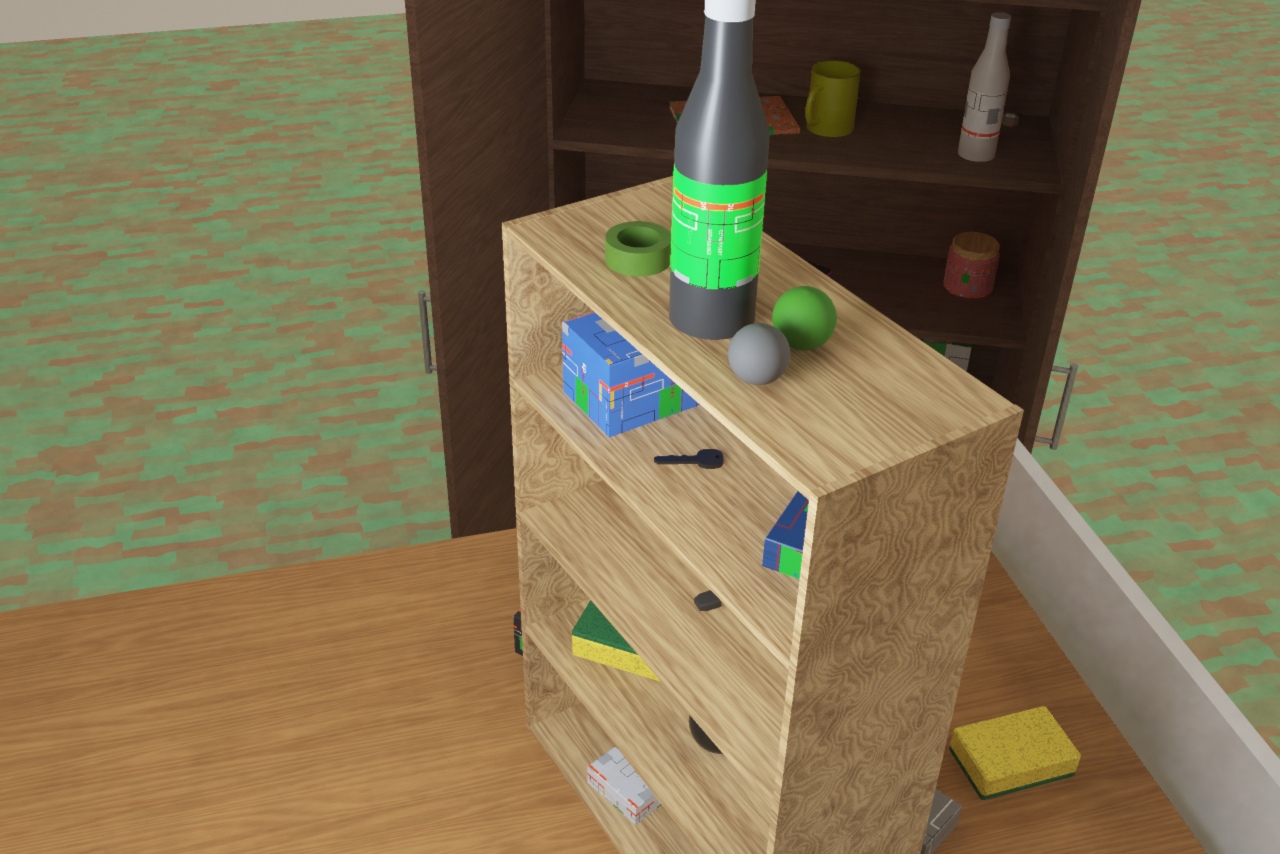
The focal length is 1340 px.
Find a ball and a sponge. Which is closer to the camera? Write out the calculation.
Ball: pixel (805, 317), depth ≈ 87.4 cm
Sponge: pixel (1014, 752), depth ≈ 132.9 cm
Comparison: 87.4 < 132.9
Answer: ball
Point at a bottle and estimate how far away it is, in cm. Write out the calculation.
Location: (719, 183)
Opposite edges: (674, 167), (766, 171)
Apparent span = √((766 − 674)² + (171 − 167)²) = 92 px
True span ≈ 5.8 cm
Depth = focal length × true span / apparent span = 1340 × 5.8 / 92 = 84.5 cm
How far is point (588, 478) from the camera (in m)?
1.23
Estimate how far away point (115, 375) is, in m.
3.23
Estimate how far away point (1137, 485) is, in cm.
296.3
